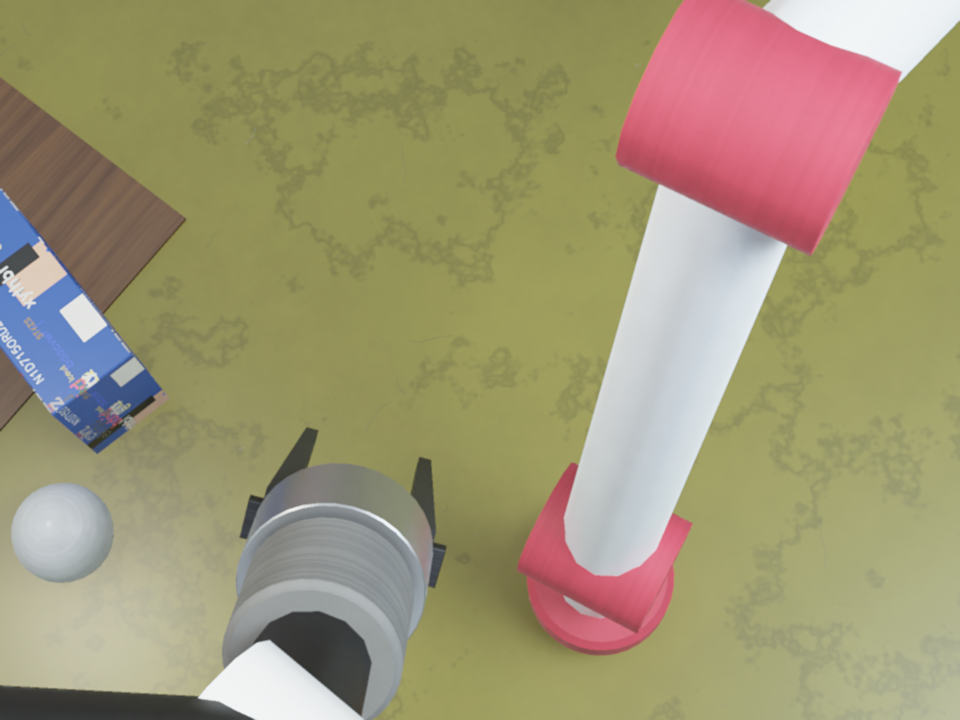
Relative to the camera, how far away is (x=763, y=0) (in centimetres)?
106.1

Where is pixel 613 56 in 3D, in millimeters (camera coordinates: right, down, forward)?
(84, -191, 1055)

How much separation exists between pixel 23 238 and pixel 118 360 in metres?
0.092

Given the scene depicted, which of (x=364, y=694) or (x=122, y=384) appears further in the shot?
(x=122, y=384)

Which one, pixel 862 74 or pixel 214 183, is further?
pixel 214 183

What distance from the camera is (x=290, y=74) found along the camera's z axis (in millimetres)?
1061

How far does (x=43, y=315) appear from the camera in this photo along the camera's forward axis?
0.920m

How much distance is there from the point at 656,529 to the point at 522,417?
232mm

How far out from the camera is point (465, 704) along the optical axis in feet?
3.104

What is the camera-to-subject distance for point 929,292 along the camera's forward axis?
1.002m

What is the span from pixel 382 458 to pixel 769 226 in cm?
50.7

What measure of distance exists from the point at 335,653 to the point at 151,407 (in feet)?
1.303

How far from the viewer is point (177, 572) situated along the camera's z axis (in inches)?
38.37

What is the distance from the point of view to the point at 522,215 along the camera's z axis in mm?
1028

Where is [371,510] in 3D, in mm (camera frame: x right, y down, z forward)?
(-45, 63, 703)

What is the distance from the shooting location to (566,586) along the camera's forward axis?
0.826 meters

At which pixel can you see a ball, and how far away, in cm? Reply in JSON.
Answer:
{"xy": [62, 532], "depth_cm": 92.8}

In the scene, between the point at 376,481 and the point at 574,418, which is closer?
the point at 376,481
